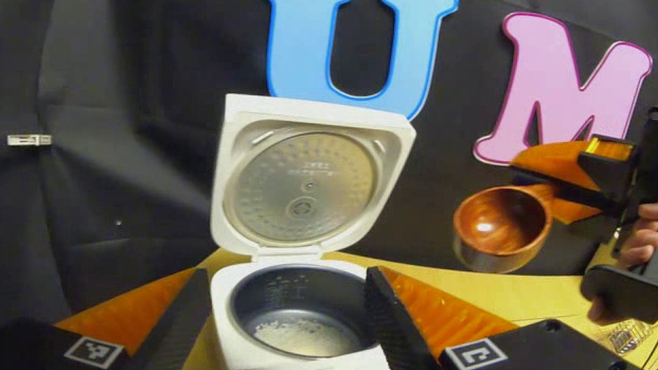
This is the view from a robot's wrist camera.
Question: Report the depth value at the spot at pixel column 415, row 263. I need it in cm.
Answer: 73.9 cm

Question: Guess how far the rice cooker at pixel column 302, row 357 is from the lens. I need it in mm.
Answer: 304 mm

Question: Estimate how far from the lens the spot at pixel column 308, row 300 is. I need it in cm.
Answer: 50.3 cm

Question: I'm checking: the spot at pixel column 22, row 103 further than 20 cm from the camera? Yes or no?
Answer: yes

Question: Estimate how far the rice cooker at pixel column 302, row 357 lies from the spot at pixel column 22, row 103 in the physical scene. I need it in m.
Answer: 0.712 m

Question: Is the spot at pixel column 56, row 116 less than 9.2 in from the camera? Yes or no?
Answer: no

